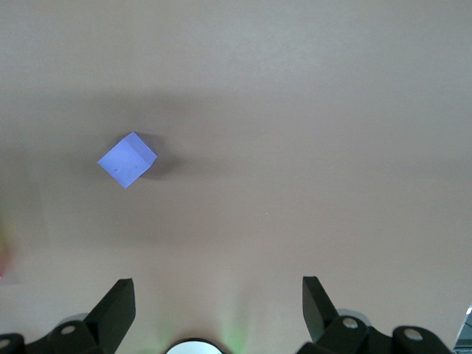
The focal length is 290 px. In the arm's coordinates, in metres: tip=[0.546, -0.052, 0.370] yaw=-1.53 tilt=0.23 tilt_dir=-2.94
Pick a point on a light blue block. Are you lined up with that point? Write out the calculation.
Light blue block: pixel (130, 158)
Where the gripper would land: (221, 142)
Error right in the picture ≈ -0.146 m
Error up in the picture ≈ -0.010 m
Picture right, in the arm's axes = (cos(yaw), sin(yaw)) = (cos(-1.53), sin(-1.53)) = (0.041, -0.999)
Picture up, in the arm's axes = (-sin(yaw), cos(yaw)) = (0.999, 0.041)
Move = error right × picture right + error up × picture up = -0.146 × (0.041, -0.999) + (-0.010) × (0.999, 0.041) = (-0.016, 0.145) m
Goal = tip + move = (0.546, -0.052) + (-0.016, 0.145) = (0.530, 0.093) m
Distance to move = √((-0.016)² + 0.145²) = 0.146 m
Lined up (within 0.02 m)? 0.146 ≥ 0.02, so no
